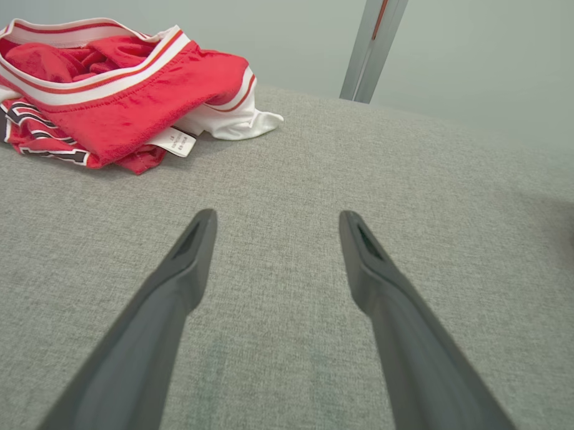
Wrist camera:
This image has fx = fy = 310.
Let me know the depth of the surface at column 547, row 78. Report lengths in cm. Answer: 66.6
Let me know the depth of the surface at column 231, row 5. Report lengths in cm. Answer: 60.0
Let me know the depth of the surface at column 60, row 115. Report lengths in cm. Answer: 20.9
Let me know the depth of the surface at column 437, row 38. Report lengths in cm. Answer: 62.5
